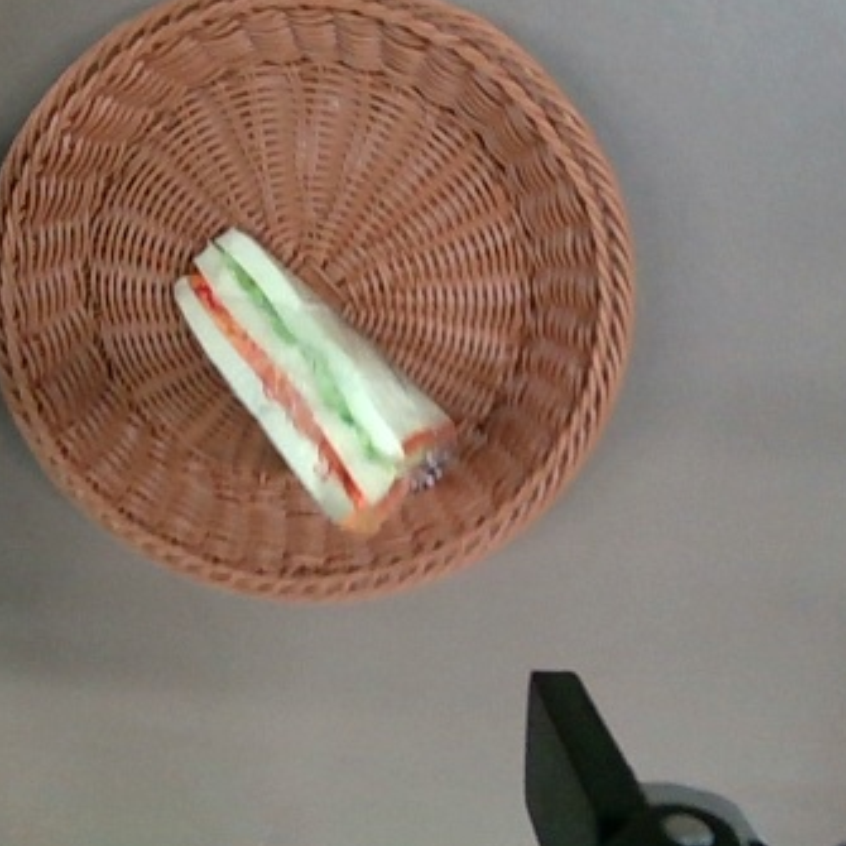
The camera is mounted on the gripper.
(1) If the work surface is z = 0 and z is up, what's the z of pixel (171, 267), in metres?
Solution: 0.016 meters
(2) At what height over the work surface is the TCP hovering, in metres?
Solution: 0.343 meters
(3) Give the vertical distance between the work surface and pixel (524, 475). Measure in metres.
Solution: 0.051 meters
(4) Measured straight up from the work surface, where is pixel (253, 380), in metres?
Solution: 0.076 meters
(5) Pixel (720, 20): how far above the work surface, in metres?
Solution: 0.000 meters
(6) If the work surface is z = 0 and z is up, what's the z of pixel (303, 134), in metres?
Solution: 0.017 meters
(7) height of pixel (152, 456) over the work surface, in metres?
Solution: 0.023 meters
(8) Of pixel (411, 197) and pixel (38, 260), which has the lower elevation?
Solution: pixel (411, 197)
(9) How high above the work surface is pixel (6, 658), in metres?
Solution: 0.000 meters
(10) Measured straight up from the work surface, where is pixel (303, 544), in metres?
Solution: 0.039 meters
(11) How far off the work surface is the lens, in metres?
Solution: 0.479 meters
